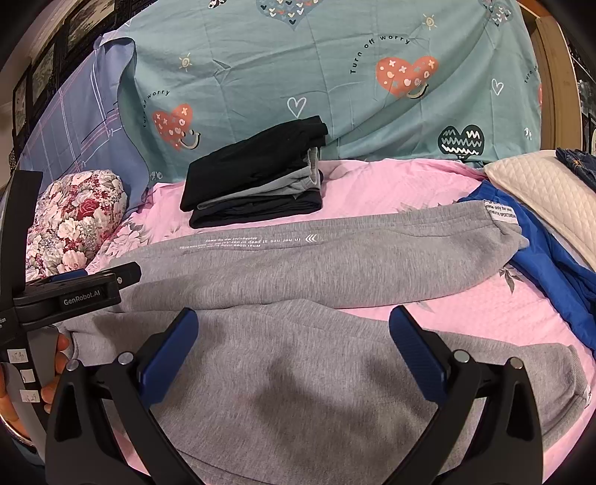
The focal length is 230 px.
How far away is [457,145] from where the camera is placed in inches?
17.49

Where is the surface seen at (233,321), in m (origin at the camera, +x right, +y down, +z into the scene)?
(-0.058, 0.073, 0.201)

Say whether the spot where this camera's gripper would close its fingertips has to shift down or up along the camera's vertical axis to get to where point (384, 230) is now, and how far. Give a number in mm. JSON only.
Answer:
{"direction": "up", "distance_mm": 53}

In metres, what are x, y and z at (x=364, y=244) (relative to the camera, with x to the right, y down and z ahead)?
(0.078, 0.001, 0.250)

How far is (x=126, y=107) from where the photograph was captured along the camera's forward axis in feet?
1.45

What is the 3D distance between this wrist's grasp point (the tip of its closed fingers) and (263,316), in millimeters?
83

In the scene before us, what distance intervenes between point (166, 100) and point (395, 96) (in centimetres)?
57.1

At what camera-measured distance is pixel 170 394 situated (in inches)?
5.99

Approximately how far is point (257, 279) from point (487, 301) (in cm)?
26.0

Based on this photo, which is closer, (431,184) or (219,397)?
(219,397)

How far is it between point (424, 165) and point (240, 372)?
521mm

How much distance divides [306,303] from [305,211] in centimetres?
20.7

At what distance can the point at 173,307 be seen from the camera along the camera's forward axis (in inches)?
8.43

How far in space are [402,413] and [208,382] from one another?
0.16m

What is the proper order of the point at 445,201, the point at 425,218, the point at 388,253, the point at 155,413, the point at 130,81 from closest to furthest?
the point at 155,413 < the point at 388,253 < the point at 425,218 < the point at 445,201 < the point at 130,81

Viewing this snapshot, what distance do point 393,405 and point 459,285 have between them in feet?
0.50

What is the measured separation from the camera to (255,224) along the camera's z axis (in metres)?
0.39

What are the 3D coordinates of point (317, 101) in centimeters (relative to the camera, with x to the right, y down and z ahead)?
(5.0, -31.3, 43.6)

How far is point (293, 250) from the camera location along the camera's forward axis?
1.002 feet

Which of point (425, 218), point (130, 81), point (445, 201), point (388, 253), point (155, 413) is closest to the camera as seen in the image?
point (155, 413)

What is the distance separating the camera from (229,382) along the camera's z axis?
0.538 feet

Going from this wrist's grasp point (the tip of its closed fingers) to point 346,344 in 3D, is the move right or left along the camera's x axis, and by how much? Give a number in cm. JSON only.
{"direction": "right", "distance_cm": 4.4}

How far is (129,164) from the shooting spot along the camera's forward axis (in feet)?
1.71

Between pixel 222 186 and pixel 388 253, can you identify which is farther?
pixel 222 186

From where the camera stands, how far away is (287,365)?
172 millimetres

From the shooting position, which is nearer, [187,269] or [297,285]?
[297,285]

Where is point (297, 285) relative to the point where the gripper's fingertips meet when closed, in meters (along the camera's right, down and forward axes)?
(0.001, 0.003, 0.086)
